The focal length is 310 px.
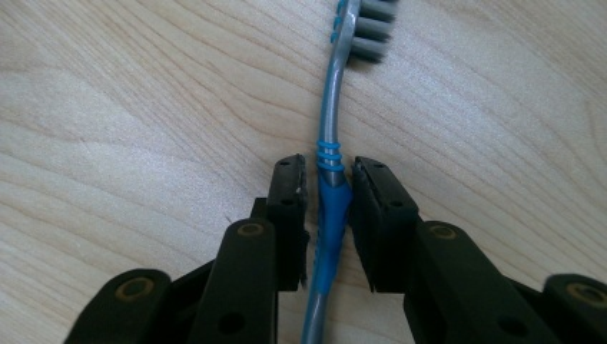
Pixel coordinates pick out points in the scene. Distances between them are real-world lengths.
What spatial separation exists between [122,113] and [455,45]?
4.59 inches

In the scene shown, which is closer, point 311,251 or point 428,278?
point 428,278

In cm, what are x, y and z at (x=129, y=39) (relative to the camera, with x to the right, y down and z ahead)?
(-5.8, -4.4, 10.4)

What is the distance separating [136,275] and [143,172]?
0.196ft

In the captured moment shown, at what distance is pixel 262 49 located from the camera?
104 mm

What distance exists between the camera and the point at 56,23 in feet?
0.339

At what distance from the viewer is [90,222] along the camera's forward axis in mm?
114

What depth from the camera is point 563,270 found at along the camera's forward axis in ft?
0.383

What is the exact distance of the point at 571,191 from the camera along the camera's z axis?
0.367ft

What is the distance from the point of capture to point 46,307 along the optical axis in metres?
0.119

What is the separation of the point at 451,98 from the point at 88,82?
4.93 inches

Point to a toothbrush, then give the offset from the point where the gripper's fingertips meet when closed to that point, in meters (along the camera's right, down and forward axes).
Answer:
(329, 208), offset (-0.001, 0.004, -0.025)

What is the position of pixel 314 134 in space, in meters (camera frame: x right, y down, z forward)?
(0.004, -0.013, 0.109)

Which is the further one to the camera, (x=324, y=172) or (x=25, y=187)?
(x=25, y=187)

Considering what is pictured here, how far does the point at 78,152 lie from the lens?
11.0cm

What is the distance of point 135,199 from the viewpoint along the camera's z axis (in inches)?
4.43

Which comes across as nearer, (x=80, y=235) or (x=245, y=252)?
(x=245, y=252)

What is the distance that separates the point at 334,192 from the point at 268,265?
0.033 metres
